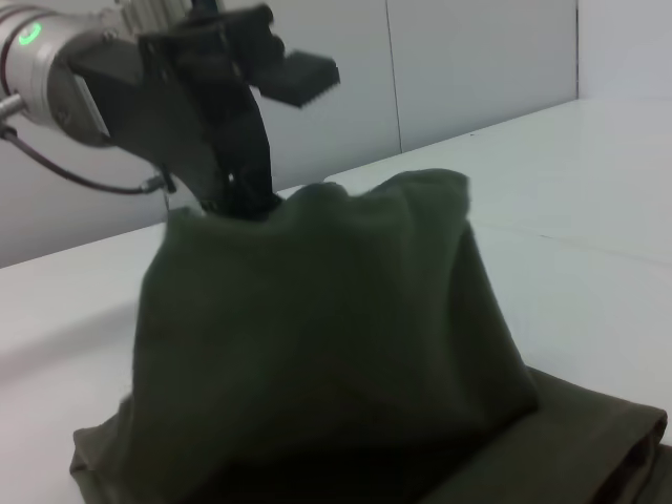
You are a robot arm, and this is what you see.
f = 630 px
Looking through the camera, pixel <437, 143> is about 103.5 cm away.
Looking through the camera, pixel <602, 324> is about 41.1 cm away.
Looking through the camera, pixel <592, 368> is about 36.8 cm away.
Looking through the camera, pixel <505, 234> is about 59.1 cm away.
